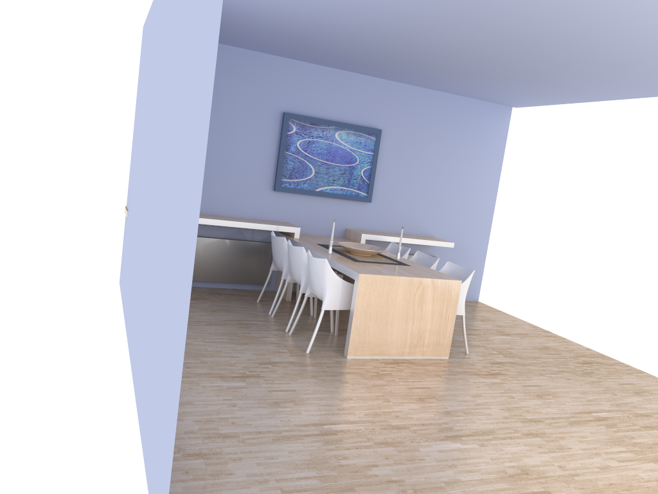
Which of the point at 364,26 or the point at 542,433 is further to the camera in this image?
the point at 364,26

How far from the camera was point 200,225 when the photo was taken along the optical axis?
21.0 ft

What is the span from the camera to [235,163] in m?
6.44

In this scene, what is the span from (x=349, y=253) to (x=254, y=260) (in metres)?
1.39

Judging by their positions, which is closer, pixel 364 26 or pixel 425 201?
pixel 364 26

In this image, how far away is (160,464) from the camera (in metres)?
2.23

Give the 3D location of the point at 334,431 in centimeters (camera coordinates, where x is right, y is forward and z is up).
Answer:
(3, 335, -108)

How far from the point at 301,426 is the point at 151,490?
1111 millimetres

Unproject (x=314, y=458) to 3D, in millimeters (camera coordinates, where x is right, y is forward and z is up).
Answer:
(-76, 3006, -1114)

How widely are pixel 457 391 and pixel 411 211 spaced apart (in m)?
3.45

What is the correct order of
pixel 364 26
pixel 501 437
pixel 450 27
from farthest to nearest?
pixel 364 26
pixel 450 27
pixel 501 437

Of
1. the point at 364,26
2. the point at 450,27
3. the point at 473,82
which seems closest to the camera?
the point at 450,27

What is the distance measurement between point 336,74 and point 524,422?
4454 mm

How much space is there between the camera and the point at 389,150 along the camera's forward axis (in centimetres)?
712

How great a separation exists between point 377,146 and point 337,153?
532mm

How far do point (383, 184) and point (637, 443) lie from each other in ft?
13.8

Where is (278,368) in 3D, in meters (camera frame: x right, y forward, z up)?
(-0.38, 4.25, -0.91)

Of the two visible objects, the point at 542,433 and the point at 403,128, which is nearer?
the point at 542,433

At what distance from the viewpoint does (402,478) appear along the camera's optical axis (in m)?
2.92

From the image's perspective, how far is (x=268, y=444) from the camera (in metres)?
3.08

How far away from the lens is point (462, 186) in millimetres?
7610

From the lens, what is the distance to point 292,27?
198 inches

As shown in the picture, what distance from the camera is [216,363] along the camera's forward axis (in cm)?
418
